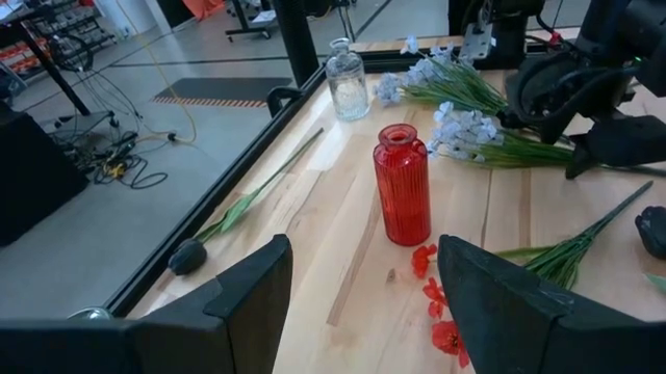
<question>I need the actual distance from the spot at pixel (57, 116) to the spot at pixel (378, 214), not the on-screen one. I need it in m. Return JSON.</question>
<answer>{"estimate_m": 3.87}</answer>
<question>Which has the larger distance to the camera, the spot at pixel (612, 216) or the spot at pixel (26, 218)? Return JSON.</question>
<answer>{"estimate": "spot at pixel (26, 218)"}</answer>
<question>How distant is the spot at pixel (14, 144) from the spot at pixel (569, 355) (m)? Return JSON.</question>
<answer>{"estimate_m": 2.65}</answer>
